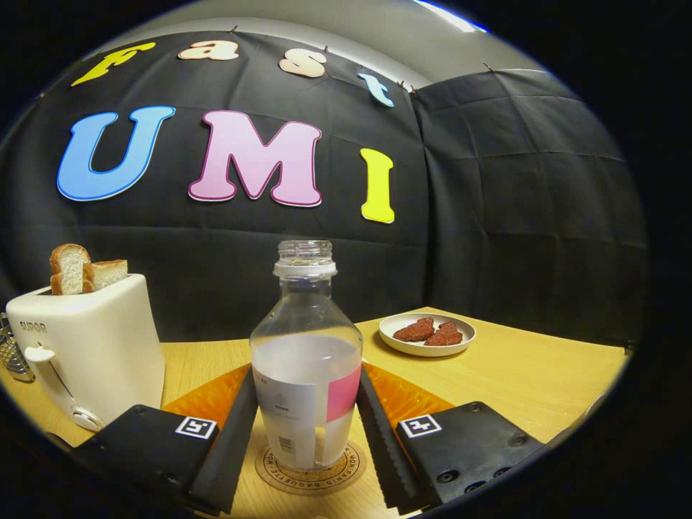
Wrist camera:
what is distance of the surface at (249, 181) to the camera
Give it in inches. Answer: I'd estimate 20 inches.
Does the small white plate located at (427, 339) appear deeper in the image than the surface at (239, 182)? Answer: No
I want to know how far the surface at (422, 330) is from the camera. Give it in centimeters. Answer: Maybe 45 centimeters.
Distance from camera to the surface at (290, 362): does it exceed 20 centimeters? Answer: No
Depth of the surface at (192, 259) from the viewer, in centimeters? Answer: The surface at (192, 259) sits about 42 centimeters away.
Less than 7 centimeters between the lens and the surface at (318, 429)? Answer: No
